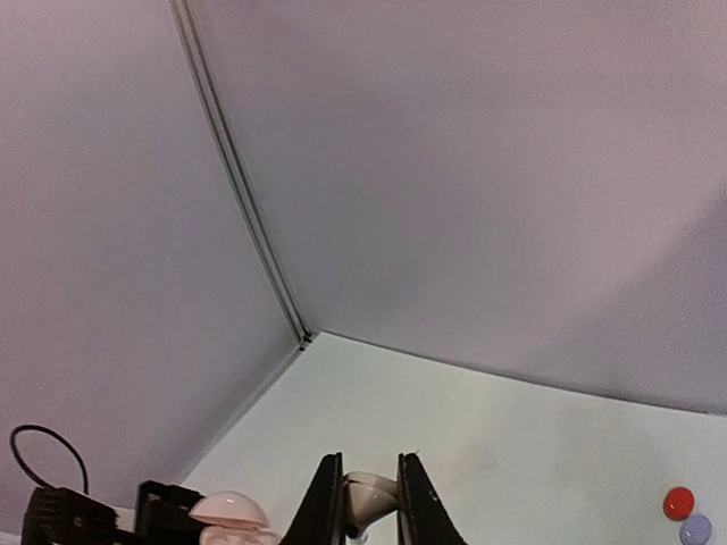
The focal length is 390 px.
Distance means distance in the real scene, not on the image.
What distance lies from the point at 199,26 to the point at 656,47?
70.2 cm

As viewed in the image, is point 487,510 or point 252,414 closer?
point 487,510

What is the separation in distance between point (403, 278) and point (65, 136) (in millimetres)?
612

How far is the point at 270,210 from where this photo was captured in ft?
2.471

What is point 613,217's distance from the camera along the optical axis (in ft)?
1.350

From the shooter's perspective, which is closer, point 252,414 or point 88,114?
point 88,114

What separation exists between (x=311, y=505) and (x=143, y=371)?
68.6cm

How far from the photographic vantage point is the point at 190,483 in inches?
24.05

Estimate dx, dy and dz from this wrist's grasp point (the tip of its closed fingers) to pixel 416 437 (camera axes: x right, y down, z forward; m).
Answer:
(0.085, 0.228, 0.517)

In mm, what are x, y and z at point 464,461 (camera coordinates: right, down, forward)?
(155, 299, 547)

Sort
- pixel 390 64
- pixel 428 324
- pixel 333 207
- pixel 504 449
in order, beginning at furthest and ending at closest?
pixel 428 324, pixel 333 207, pixel 504 449, pixel 390 64

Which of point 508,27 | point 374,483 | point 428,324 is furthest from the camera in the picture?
point 428,324

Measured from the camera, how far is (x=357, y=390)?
0.736 m

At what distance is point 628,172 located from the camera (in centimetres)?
37.1

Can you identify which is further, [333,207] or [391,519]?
[333,207]

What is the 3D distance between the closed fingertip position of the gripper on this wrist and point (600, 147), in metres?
0.437

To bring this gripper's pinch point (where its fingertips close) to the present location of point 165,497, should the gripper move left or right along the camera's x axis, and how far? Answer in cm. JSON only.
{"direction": "left", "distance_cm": 15.2}

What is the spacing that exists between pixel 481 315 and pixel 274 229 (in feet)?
1.449

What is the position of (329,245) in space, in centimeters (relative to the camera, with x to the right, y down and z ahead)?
(-6.6, -4.8, 72.0)

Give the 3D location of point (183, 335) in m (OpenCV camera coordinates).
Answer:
(-0.348, 0.122, 0.680)

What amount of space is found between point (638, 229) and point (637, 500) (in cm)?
38.4

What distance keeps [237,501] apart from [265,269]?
70.1cm

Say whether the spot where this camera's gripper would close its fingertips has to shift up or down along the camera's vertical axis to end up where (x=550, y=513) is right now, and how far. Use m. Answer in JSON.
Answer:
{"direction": "down", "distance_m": 0.290}

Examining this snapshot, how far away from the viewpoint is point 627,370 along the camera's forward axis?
51.8cm

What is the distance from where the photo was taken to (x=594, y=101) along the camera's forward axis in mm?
350

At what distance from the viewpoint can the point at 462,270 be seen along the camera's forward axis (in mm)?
590

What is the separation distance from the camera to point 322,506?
0.222ft
